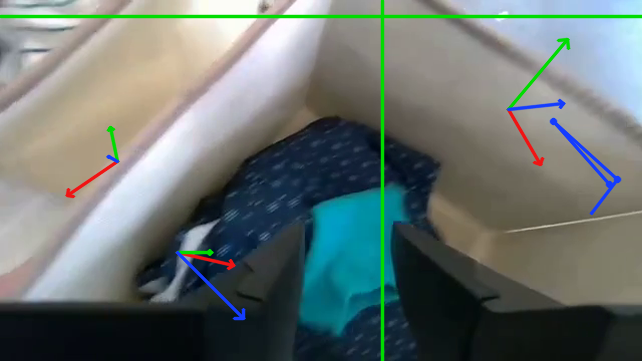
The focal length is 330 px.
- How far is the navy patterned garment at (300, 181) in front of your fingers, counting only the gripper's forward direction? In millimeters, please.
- 141 millimetres
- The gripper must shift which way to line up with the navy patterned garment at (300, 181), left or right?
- left
